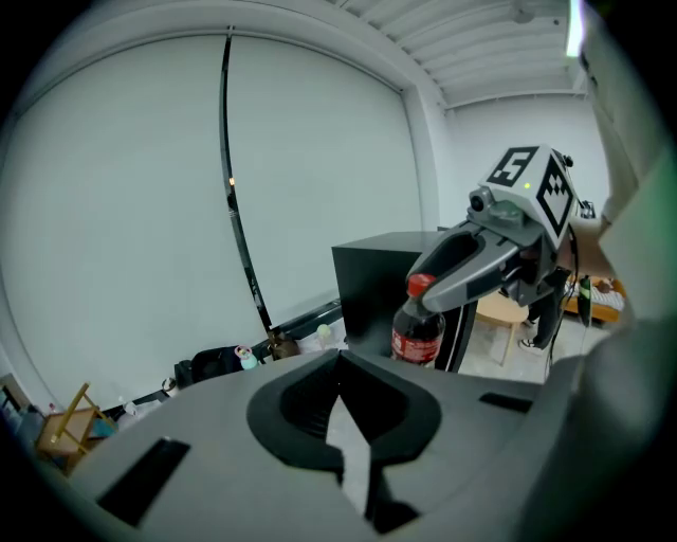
(1) From where the camera sits, does the point at column 239, row 266 lie nearer than the soda bottle at column 419, row 327? (yes/no)
Solution: No.
(2) From where the camera sits, does the point at column 217, row 195 lie nearer than the point at column 305, row 213? (yes/no)
Solution: Yes.
(3) From where the camera sits, does the point at column 418, row 131 lie nearer than the point at column 313, row 201? (yes/no)
Solution: No.
(4) Checking: how far is the point at column 203, row 274 from my camera right now?
Solution: 0.659 m.
(5) Estimate how far the soda bottle at column 419, row 327 lies from the point at column 239, row 266 in the physical scene.
Solution: 0.854 m.
